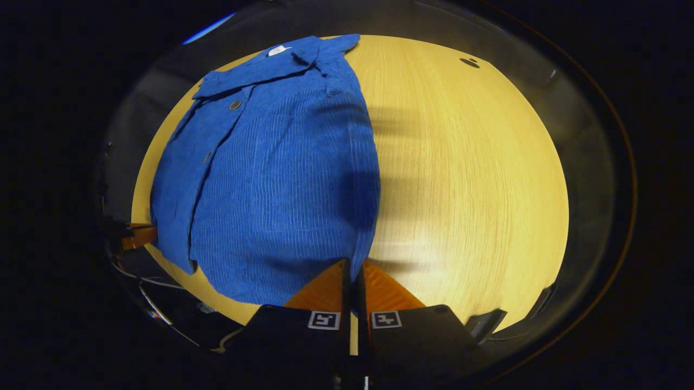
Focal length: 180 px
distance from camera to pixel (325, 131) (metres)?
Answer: around 0.155 meters
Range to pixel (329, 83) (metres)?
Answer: around 0.169 meters
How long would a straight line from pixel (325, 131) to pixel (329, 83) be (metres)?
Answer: around 0.091 meters
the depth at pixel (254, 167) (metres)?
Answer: around 0.155 meters
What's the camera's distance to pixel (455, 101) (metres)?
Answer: around 0.164 meters
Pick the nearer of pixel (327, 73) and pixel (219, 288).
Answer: pixel (219, 288)
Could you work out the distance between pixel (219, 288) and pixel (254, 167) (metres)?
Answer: around 0.162 meters
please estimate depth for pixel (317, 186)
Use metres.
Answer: around 0.144 meters
